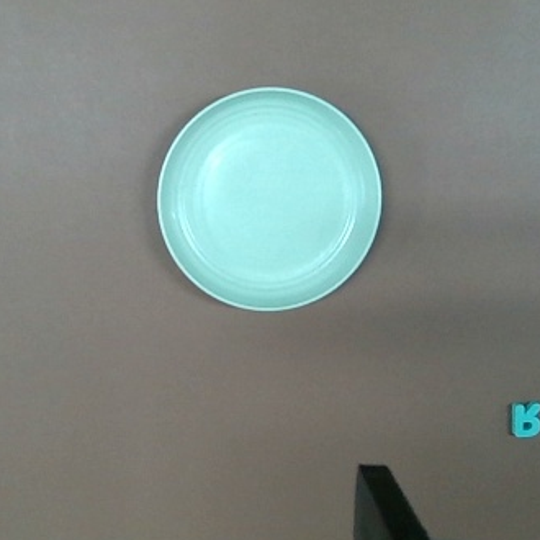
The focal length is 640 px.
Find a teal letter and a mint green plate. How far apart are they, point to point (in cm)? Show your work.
Teal letter: at (526, 424), depth ≈ 61.7 cm
Mint green plate: at (267, 190), depth ≈ 58.8 cm
Difference across the image ≈ 34.1 cm
Depth difference = 61.7 − 58.8 = 2.9 cm
Total distance = √(difference across the image² + depth difference²) = √(34.1² + 2.9²) = 34.2 cm
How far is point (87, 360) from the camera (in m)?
0.620
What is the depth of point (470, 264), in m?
0.598
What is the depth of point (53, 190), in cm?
59.5
